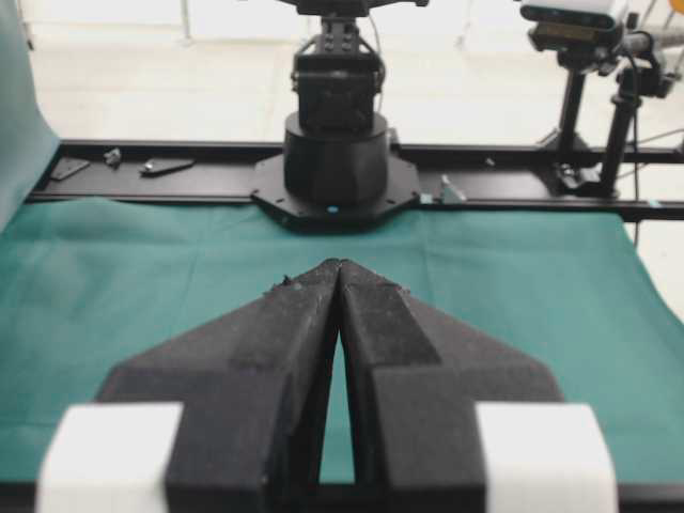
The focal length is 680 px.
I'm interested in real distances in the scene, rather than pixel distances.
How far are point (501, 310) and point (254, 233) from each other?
240 millimetres

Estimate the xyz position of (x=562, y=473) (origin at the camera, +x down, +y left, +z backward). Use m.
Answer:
(0.018, -0.018, -0.053)

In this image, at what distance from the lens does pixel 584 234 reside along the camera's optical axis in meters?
0.68

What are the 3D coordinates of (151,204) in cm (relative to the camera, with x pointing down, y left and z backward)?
(-4.8, 18.0, -68.7)

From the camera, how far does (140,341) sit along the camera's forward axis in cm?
51.3

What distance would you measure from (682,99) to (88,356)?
3160 millimetres

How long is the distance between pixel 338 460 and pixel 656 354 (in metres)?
0.28

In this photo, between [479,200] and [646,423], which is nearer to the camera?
[646,423]

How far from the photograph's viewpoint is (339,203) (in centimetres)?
67.3

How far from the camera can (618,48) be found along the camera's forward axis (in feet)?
2.24

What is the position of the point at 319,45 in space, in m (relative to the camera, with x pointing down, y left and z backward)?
(-0.191, 0.010, -0.629)

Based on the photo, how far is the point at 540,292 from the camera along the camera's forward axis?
0.60m

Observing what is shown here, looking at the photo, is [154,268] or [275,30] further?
[275,30]

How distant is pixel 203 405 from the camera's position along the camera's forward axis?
2.26 inches

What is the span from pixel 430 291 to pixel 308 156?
180 millimetres

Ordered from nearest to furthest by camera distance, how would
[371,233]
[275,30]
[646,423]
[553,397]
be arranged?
[553,397], [646,423], [371,233], [275,30]

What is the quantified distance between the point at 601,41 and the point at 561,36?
1.51 inches

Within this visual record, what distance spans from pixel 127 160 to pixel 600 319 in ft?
1.73

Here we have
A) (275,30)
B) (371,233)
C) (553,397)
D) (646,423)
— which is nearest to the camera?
(553,397)

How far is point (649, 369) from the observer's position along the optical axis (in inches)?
20.91

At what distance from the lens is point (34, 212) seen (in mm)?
658

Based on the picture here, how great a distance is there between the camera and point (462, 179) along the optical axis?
785 mm
